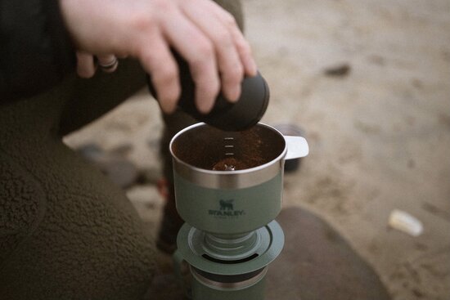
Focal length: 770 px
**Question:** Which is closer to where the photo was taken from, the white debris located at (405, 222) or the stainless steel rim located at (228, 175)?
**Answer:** The stainless steel rim sits closer.

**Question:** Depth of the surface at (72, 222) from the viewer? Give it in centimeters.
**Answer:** It's roughly 80.4 cm from the lens.

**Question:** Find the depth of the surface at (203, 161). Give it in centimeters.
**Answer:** That's 76.6 cm.

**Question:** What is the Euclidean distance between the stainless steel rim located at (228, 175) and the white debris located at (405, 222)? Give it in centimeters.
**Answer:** 65.7 cm or so.

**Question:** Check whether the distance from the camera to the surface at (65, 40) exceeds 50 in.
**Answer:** no

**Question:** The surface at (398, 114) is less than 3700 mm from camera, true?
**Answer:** yes

